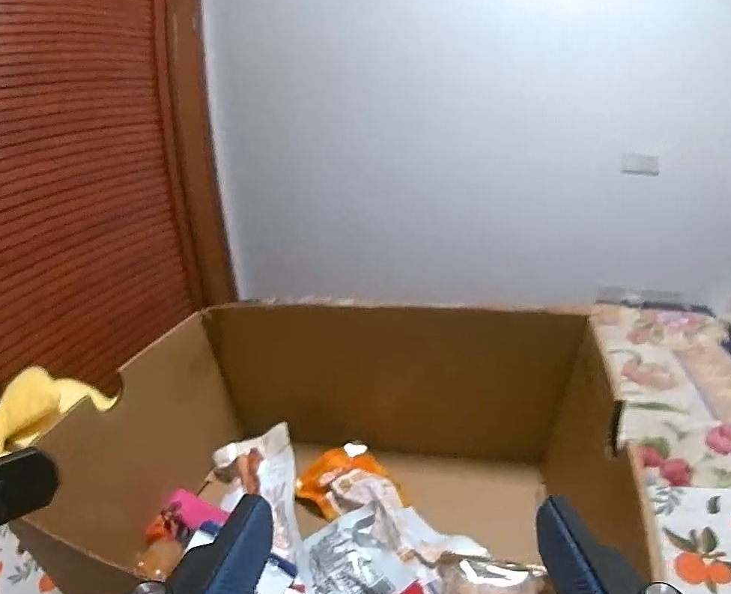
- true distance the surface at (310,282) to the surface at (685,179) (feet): 6.1
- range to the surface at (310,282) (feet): 7.7
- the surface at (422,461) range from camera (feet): 1.1
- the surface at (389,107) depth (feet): 6.3
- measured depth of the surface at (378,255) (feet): 7.1
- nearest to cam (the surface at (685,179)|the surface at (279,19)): surface at (685,179)
